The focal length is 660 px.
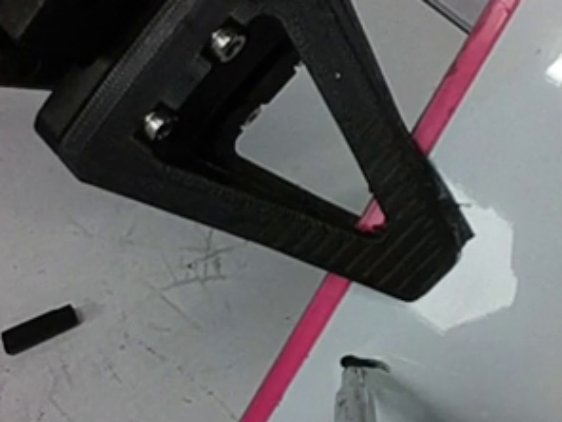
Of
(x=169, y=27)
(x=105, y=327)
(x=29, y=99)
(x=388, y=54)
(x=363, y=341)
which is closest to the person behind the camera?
(x=169, y=27)

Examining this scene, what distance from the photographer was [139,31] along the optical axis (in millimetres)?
125

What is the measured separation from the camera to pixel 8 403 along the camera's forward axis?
29.6 cm

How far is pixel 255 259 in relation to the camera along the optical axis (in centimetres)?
38.3

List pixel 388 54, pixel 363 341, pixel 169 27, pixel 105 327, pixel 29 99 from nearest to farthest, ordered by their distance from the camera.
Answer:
pixel 169 27 → pixel 363 341 → pixel 105 327 → pixel 29 99 → pixel 388 54

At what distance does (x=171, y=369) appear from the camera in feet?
1.069

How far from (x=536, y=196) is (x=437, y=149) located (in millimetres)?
23

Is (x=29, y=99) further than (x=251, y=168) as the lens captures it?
Yes

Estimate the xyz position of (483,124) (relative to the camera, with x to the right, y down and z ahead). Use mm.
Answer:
(42, -18, 132)

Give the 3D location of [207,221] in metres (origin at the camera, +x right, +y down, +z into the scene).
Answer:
(-0.015, 0.002, 0.136)

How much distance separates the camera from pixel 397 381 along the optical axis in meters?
0.140

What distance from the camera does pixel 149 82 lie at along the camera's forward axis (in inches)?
4.97

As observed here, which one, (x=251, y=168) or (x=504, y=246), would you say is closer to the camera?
(x=504, y=246)

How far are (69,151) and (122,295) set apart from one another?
0.763 feet

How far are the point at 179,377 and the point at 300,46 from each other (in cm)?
23.9

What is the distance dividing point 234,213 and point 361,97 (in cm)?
3.5

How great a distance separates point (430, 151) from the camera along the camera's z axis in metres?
0.137

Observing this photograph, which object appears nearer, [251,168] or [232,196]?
[232,196]

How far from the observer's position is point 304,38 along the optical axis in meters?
0.121

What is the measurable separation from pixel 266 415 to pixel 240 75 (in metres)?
0.080

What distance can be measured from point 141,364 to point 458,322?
0.226 meters

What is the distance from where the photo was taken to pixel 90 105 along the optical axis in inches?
5.10

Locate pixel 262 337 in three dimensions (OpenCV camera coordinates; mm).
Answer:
(-10, 68, 347)
